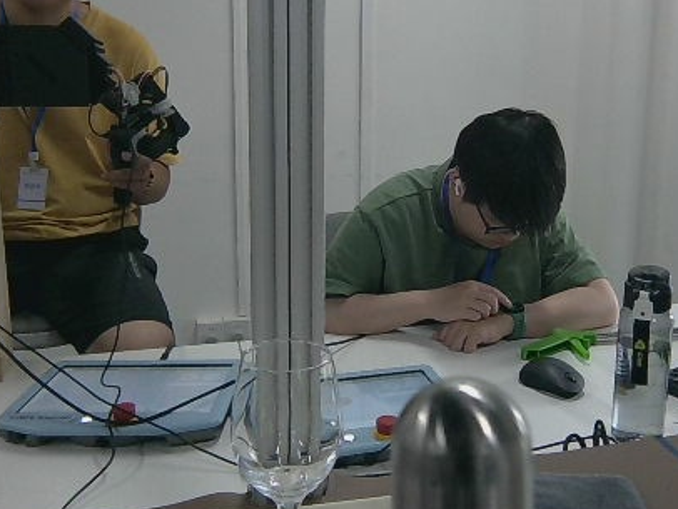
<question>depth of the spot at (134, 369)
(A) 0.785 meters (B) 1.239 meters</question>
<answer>B</answer>
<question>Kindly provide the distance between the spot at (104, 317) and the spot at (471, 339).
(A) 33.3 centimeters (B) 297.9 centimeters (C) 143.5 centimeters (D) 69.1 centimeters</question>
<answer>D</answer>
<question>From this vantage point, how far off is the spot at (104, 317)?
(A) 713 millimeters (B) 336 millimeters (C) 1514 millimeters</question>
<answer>C</answer>
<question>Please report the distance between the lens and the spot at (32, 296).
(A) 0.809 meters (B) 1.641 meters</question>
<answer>B</answer>
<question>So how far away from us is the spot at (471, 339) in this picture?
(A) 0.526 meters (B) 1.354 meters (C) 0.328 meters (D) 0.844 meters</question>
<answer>B</answer>
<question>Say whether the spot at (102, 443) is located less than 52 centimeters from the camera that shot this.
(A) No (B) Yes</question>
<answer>A</answer>
